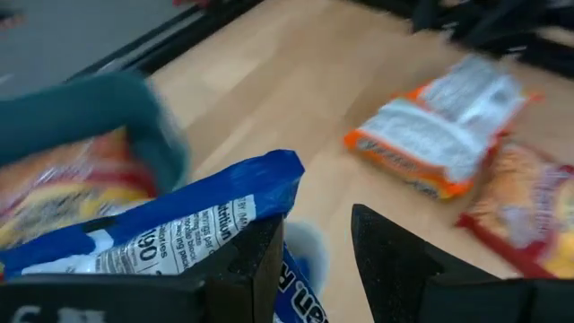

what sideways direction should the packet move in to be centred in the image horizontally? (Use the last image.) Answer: left
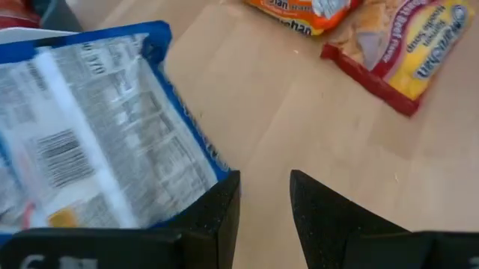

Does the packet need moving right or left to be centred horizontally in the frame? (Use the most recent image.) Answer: left
